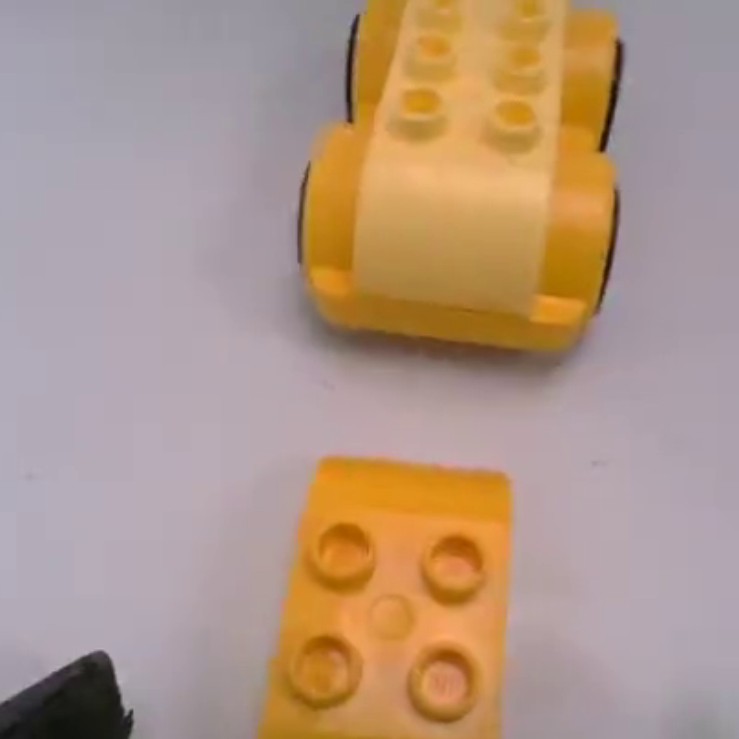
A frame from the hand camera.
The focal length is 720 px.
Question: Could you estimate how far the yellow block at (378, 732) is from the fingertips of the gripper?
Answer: 0.010 meters

